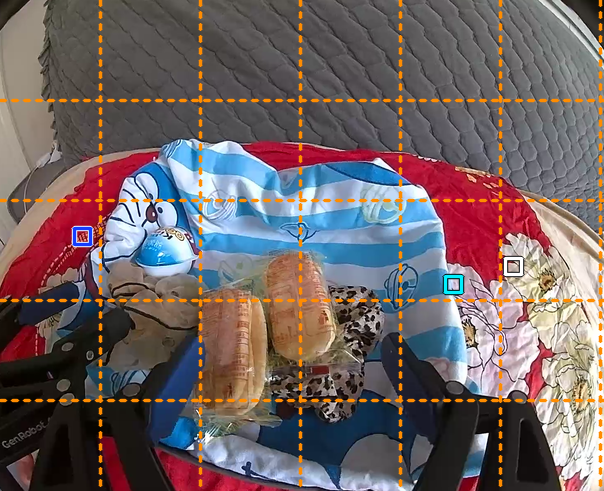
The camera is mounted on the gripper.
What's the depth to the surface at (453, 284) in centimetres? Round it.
21 cm.

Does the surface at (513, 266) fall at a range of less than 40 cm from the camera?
Yes.

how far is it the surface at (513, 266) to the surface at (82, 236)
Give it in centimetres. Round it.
52 cm.

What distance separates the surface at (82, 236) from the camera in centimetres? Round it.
23 cm.

